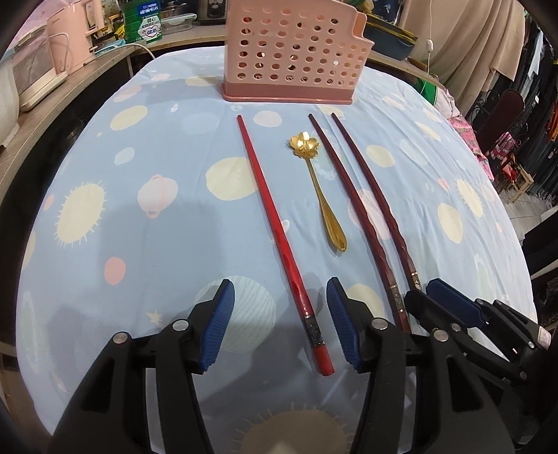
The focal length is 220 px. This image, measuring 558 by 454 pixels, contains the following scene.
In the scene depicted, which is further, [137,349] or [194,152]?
[194,152]

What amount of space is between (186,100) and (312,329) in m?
0.272

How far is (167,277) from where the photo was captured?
0.121 metres

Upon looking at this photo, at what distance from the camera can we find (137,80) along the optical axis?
252mm

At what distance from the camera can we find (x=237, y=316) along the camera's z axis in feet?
0.383

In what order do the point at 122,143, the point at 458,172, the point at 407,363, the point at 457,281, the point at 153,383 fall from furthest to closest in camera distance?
the point at 458,172 > the point at 122,143 > the point at 457,281 > the point at 153,383 > the point at 407,363

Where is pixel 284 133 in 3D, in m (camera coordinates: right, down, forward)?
(0.005, -0.093, 0.204)

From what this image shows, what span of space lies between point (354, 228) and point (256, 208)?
0.075 m

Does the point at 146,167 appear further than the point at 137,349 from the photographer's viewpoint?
Yes

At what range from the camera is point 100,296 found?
0.342ft

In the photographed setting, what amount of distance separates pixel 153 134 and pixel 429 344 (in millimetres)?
266

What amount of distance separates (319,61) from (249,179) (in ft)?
0.580

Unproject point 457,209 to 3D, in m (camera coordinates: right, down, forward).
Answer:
(0.212, -0.020, 0.193)

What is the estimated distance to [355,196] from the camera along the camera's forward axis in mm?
171

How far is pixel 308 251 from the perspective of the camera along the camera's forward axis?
0.144 metres

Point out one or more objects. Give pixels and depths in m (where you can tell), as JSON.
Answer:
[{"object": "bright red chopstick", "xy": [272, 215], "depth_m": 0.152}, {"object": "blue cloth", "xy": [136, 207], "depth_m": 0.141}, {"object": "pink perforated utensil holder", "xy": [292, 55], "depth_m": 0.192}, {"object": "wooden shelf", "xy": [48, 101]}, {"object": "gold flower-bowled spoon", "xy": [315, 186], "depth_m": 0.174}]

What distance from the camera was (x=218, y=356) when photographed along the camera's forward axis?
10.3cm

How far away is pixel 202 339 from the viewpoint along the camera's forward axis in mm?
70
